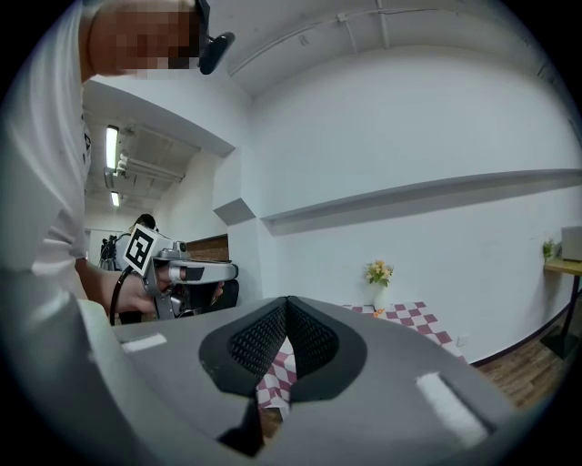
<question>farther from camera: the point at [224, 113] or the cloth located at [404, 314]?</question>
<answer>Of the pair the point at [224, 113] and the cloth located at [404, 314], the one farther out is the point at [224, 113].</answer>
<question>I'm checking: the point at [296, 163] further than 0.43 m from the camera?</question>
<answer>Yes.</answer>
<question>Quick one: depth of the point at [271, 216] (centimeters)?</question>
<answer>From the lens, the point at [271, 216] is about 107.9 cm away.</answer>
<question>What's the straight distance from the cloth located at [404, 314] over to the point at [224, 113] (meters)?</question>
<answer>The 3D distance between the cloth located at [404, 314] and the point at [224, 113] comes to 2.068 m.</answer>
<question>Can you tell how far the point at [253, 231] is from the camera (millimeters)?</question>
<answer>The z-distance from the camera to the point at [253, 231] is 1099 mm.</answer>
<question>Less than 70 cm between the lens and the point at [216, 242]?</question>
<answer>No.</answer>
